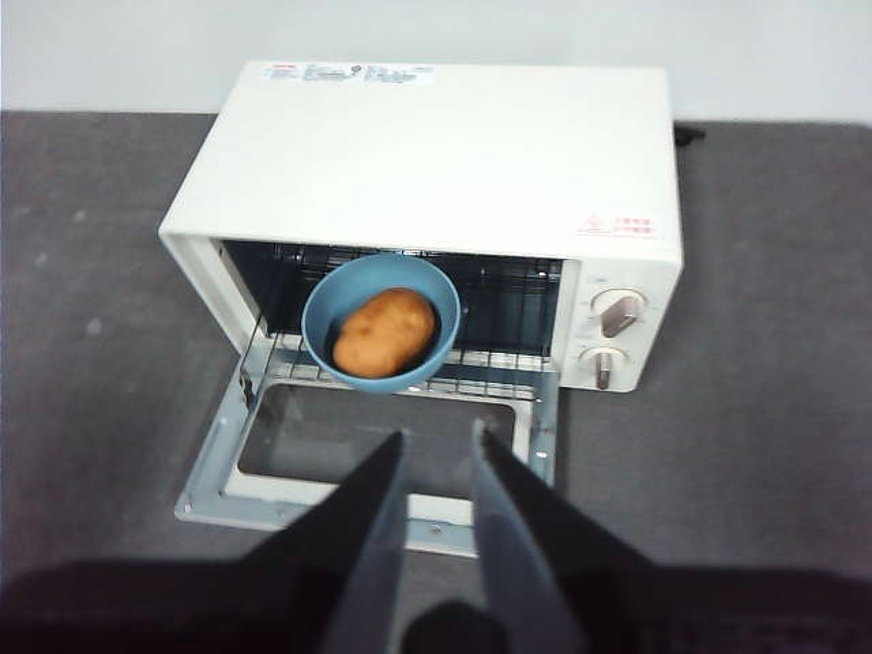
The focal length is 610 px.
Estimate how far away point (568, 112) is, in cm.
49.8
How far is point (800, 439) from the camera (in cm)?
54.5
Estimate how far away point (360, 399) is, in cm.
58.2
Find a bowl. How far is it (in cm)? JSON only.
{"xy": [326, 307], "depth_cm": 49.1}
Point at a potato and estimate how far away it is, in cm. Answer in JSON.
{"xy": [384, 333], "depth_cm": 45.3}
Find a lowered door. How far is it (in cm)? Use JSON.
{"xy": [217, 497], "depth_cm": 48.6}
